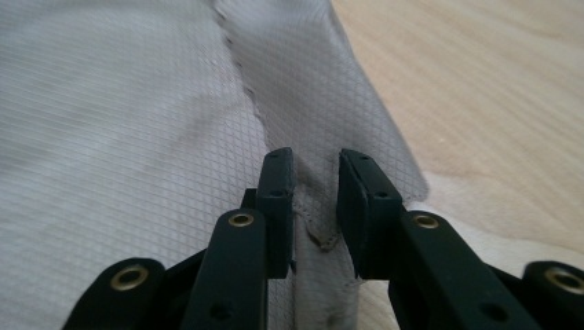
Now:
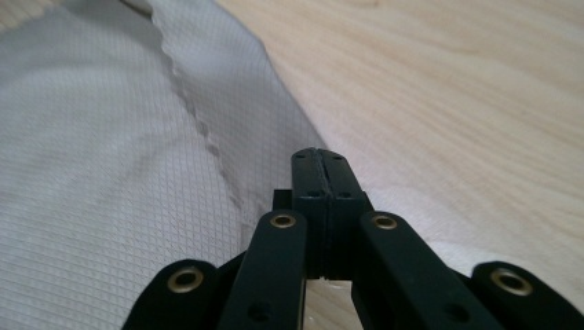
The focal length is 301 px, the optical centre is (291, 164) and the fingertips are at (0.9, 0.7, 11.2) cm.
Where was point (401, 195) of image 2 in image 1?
[485, 187]
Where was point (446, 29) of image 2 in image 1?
[526, 9]
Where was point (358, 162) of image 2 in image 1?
[437, 147]
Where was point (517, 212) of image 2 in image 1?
out of view
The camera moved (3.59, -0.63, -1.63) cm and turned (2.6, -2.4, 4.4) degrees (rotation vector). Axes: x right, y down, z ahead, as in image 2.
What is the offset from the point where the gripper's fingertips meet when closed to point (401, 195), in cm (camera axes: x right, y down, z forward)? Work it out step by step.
Same point in image 1: (485, 187)
Lens distortion: small
With the camera's turn undone = (485, 187) rotated by (-2.6, 2.4, -4.4) degrees = (506, 186)
Shift in x = 506 - 401 = 105 px
Pixels from centre = 506 - 291 = 215 px
Depth = (focal length * move right - pixels from centre * move ahead) / shift = (301 * 3.59 - 215 * (-1.63)) / 105 = (1080.59 - (-350.45)) / 105 = 1431.04 / 105 = 13.6 cm
Right of the camera = (x - centre x) * depth / focal length = (401 - 291) * 13.6 / 301 = 5.0 cm
Down from the camera = (y - centre y) * depth / focal length = (195 - 164) * 13.6 / 301 = 1.4 cm
Offset = (right, down, depth) - fingertips = (5.0, 1.4, 13.6) - (0.9, 0.7, 11.2) = (4.1, 0.7, 2.4) cm
Between the fingers? no
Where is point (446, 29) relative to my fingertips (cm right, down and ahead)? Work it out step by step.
Same point in image 1: (526, 9)
Lens distortion: small
With the camera's turn undone = (526, 9) rotated by (-2.6, 2.4, -4.4) degrees = (529, 3)
Shift in x = 529 - 446 = 83 px
Pixels from centre = 529 - 291 = 238 px
Depth = (focal length * move right - pixels from centre * move ahead) / shift = (301 * 3.59 - 238 * (-1.63)) / 83 = (1080.59 - (-387.94)) / 83 = 1468.53 / 83 = 17.7 cm
Right of the camera ~ 9.3 cm
Down from the camera ~ -8.1 cm
Offset = (right, down, depth) - fingertips = (9.3, -8.1, 17.7) - (0.9, 0.7, 11.2) = (8.4, -8.8, 6.5) cm
Between the fingers? no
